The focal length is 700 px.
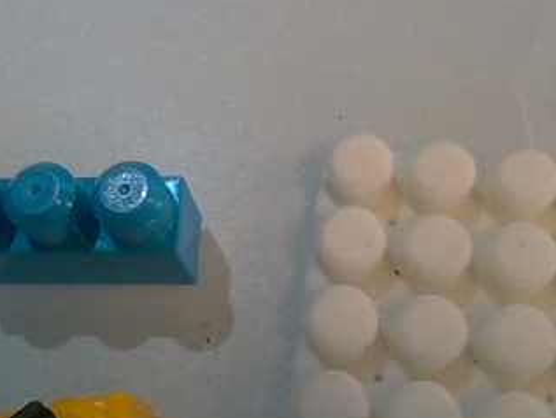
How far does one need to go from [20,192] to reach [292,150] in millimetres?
120

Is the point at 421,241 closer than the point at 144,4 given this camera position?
Yes

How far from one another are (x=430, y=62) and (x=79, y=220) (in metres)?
0.176

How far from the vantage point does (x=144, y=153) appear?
31.9 centimetres

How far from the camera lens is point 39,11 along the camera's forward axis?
363mm

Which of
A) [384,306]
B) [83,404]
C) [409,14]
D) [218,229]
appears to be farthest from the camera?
[409,14]

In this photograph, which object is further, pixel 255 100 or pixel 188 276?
pixel 255 100

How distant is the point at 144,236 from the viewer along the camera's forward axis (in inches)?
9.66

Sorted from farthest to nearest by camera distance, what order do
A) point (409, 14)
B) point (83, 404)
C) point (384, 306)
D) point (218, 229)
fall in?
1. point (409, 14)
2. point (218, 229)
3. point (384, 306)
4. point (83, 404)

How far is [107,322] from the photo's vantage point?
0.285 metres

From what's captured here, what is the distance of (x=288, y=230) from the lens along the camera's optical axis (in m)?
0.296

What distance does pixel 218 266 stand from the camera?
0.957 feet

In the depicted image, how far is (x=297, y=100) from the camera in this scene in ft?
1.068

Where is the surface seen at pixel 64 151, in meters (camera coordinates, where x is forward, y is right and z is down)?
(0.324, -0.098, -0.025)

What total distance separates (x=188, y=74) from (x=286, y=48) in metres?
0.048

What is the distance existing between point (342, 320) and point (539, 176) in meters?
0.094

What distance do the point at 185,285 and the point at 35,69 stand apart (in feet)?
0.455

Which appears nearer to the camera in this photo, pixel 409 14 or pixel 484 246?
pixel 484 246

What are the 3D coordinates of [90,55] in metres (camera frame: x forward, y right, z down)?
(0.347, -0.091, -0.073)

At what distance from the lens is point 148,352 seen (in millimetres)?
278

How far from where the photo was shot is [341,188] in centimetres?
27.5

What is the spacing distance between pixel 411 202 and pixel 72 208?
0.416 ft

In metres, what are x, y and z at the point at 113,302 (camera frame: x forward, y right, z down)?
(0.289, -0.069, 0.039)
